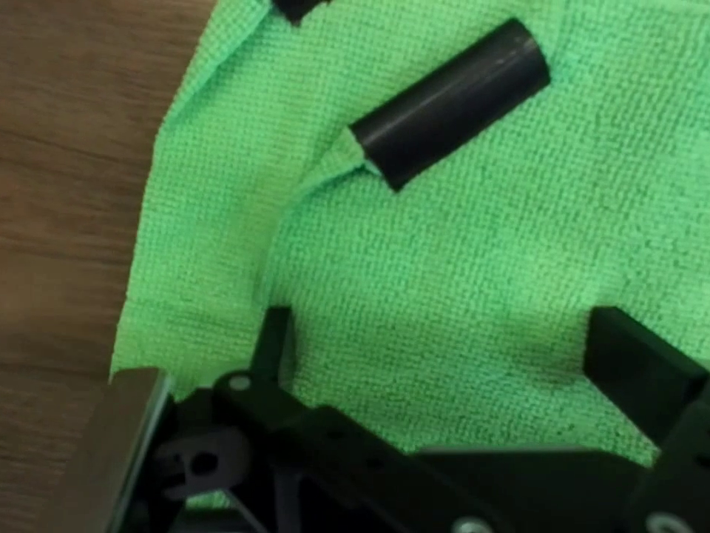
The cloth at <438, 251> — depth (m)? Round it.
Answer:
About 0.15 meters.
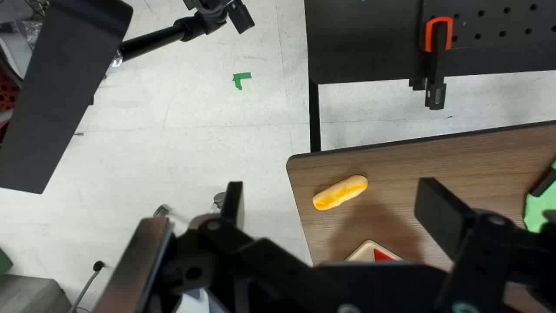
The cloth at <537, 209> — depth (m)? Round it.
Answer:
About 0.51 meters.
